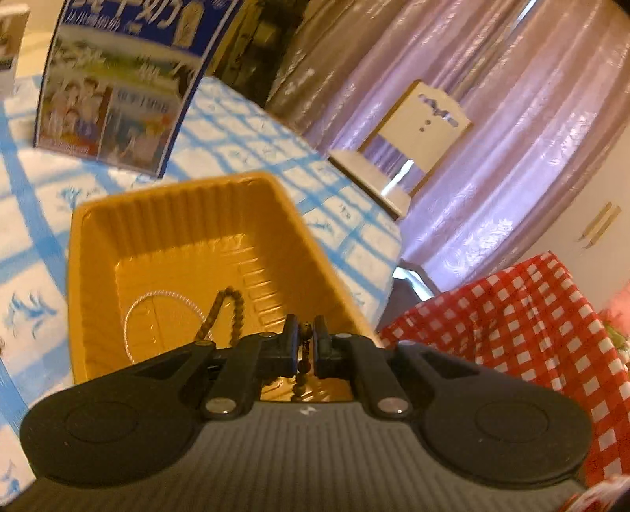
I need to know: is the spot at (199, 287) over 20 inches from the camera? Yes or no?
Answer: no
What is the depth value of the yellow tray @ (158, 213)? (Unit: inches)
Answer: approx. 10.2 inches
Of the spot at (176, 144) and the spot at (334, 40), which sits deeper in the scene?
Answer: the spot at (334, 40)
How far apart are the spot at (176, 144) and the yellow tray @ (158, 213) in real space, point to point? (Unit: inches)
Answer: approx. 10.6 inches
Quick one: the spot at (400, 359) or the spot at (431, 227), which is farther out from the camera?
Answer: the spot at (431, 227)
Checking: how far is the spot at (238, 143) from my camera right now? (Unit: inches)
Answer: approx. 23.6 inches
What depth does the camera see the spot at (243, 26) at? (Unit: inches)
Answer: approx. 43.5 inches
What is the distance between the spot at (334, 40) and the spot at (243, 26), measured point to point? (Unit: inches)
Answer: approx. 21.5 inches
